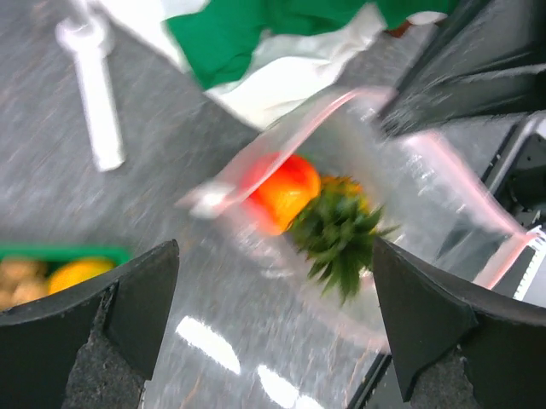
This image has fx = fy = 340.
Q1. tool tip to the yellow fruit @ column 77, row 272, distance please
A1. 11.9 inches

